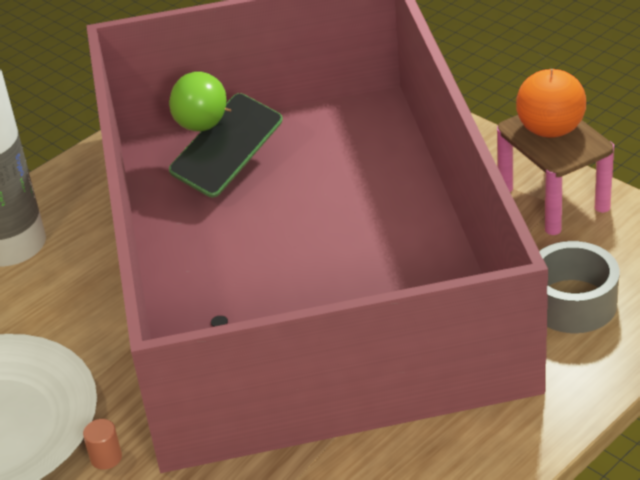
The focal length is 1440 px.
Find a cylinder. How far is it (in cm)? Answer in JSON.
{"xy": [102, 444], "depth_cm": 143.0}
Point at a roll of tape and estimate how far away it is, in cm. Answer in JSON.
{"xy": [584, 269], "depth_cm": 159.5}
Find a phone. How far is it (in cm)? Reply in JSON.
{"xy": [226, 146], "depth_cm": 177.1}
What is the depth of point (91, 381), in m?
1.519
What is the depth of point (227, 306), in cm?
162.1
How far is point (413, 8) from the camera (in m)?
1.756
